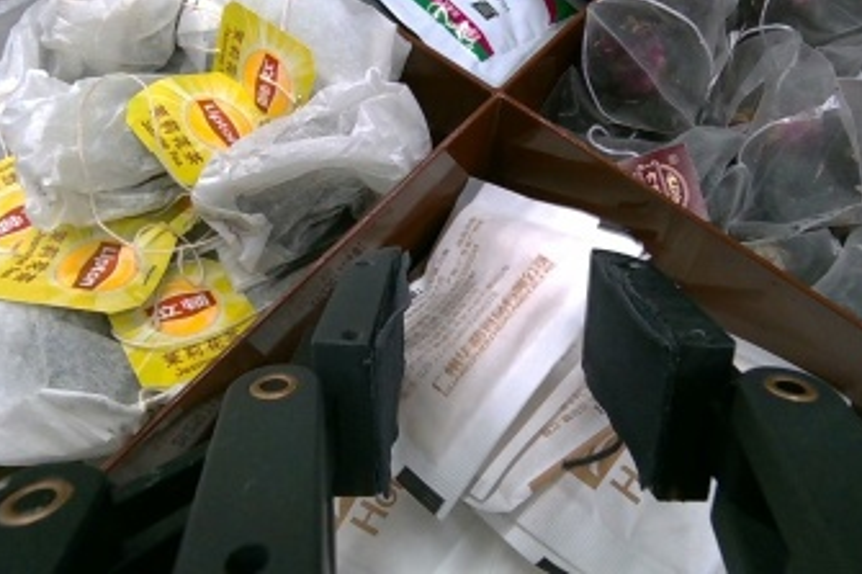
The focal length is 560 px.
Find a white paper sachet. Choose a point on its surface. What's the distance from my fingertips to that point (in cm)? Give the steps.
Where the fingertips would meet: pixel (495, 302), depth ≈ 11.4 cm
White paper sachet: pixel (495, 315), depth ≈ 12.3 cm
Ahead = object depth − fingertip depth = 12.3 − 11.4 = 0.9 cm
Right of the fingertips ≈ 0.1 cm
Down from the fingertips ≈ 0.3 cm
Distance = √(ahead² + right² + down²) = √(0.9² + 0.1² + 0.3²) = 1.0 cm
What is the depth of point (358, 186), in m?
0.127
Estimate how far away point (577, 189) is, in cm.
13.2
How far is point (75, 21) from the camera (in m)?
0.123
